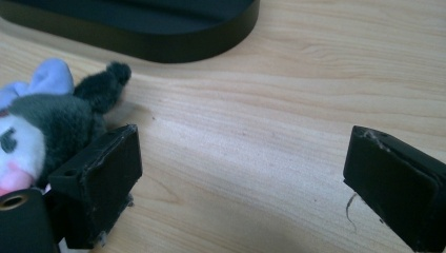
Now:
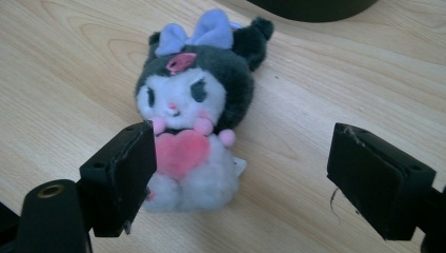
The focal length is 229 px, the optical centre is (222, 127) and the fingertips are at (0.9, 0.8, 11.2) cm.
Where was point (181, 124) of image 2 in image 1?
out of view
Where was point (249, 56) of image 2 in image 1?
[93, 97]
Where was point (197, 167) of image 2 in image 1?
out of view
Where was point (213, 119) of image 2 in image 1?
[27, 170]
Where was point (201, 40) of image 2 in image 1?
[34, 90]
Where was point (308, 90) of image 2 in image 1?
[188, 124]
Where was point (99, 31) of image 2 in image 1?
out of view
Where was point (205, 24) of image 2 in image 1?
[40, 74]
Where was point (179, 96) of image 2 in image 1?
out of view
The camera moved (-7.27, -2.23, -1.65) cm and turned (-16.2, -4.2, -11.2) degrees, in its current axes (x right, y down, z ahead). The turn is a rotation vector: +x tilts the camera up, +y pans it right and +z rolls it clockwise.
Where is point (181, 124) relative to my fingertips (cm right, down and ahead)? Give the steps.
In image 1: out of view, so can't triangulate
Depth by eye ~ 12.3 cm
Right of the camera = (x - centre x) * depth / focal length = (181 - 222) * 12.3 / 229 = -2.2 cm
Down from the camera = (y - centre y) * depth / focal length = (124 - 127) * 12.3 / 229 = -0.2 cm
Offset = (right, down, depth) - fingertips = (-2.2, -0.2, 12.3) - (0.9, 0.8, 11.2) = (-3.1, -1.0, 1.1) cm
Between the fingers? maybe
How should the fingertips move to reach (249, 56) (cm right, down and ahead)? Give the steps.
In image 1: (93, 97)
Lens distortion: small
Without the rotation = (93, 97) rotated by (16.2, 4.2, 11.2) degrees = (118, 4)
Parallax in x = 118 - 249 = -131 px
Pixels from centre = 118 - 222 = -104 px
Depth = (focal length * move right - pixels from centre * move ahead) / parallax = (229 * (-7.27) - (-104) * (-1.65)) / (-131) = (-1664.83 - 171.6) / (-131) = -1836.43 / (-131) = 14.0 cm
Right of the camera = (x - centre x) * depth / focal length = (249 - 222) * 14.0 / 229 = 1.7 cm
Down from the camera = (y - centre y) * depth / focal length = (56 - 127) * 14.0 / 229 = -4.3 cm
Offset = (right, down, depth) - fingertips = (1.7, -4.3, 14.0) - (0.9, 0.8, 11.2) = (0.8, -5.1, 2.8) cm
Between the fingers? no
